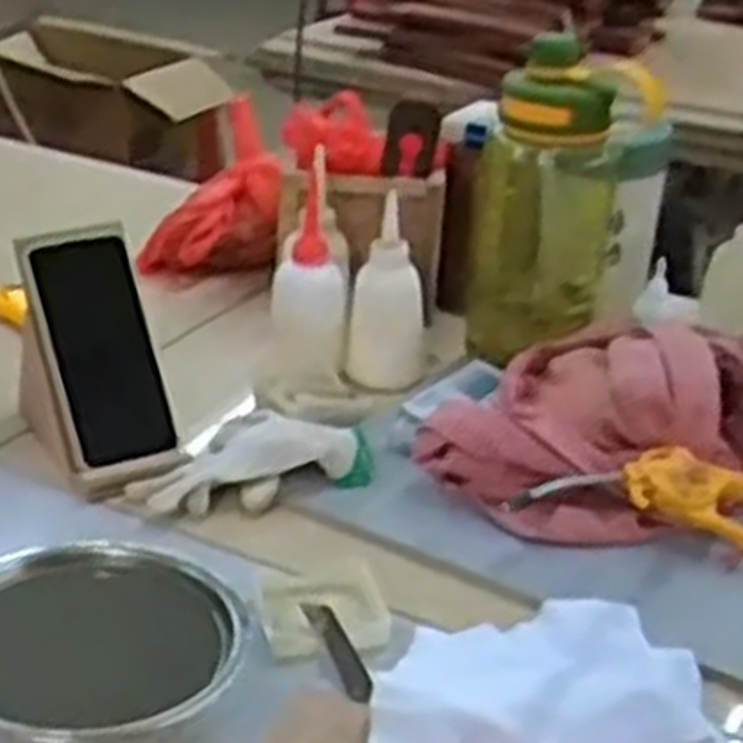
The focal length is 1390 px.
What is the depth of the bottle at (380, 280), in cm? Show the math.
Edges: (394, 189), (377, 391)
Actual span ≈ 16.3 cm
Span in pixels = sqrt((394 - 377)^2 + (391 - 189)^2) = 203 px
Distance from the camera = focal length * actual span / span in pixels = 1390 * 16.3 / 203 = 111.6 cm
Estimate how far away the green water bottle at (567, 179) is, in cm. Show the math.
Edges: (573, 32), (477, 357)
Actual span ≈ 27.0 cm
Span in pixels = sqrt((573 - 477)^2 + (357 - 32)^2) = 339 px
Distance from the camera = focal length * actual span / span in pixels = 1390 * 27.0 / 339 = 110.7 cm
